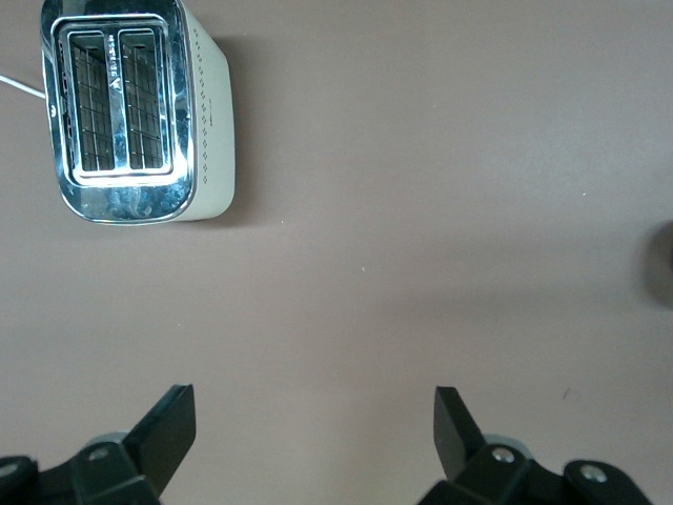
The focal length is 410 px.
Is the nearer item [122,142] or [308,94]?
[122,142]

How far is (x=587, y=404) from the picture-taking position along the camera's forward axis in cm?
63.5

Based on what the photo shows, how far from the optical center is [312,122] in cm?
58.9

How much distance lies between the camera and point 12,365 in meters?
0.644

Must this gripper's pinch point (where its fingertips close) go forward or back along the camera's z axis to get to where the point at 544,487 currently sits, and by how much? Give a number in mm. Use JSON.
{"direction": "back", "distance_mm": 64}

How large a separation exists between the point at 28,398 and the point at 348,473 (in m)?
0.529

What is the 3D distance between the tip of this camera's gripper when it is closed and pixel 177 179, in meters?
0.342

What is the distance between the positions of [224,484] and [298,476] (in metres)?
0.123

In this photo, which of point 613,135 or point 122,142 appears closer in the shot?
point 122,142

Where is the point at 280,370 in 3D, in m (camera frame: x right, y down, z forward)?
(-0.093, 0.178, 0.637)

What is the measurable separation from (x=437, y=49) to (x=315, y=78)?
17.8 cm

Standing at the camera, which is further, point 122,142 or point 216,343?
point 216,343

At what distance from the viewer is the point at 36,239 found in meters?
0.619

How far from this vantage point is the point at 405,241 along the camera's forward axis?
608 millimetres

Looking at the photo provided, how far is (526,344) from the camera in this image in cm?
62.5

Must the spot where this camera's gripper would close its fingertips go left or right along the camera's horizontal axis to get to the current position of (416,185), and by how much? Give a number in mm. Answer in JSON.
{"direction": "right", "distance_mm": 123}

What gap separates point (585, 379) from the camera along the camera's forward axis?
630mm

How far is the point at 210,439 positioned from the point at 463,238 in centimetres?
50.9

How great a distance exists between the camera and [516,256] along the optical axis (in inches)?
23.95

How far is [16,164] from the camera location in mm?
605

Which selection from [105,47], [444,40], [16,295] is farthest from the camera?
[16,295]

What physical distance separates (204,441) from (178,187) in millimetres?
436

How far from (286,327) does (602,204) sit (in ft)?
1.659

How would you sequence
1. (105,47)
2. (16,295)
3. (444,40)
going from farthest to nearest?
1. (16,295)
2. (444,40)
3. (105,47)

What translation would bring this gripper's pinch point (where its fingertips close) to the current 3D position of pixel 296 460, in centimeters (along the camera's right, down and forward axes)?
(-6.0, 26.6, 49.1)

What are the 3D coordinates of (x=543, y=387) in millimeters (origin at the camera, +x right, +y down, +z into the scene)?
(318, 204, 633)

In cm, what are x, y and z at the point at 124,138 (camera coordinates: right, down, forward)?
(-22.9, -12.6, 43.0)
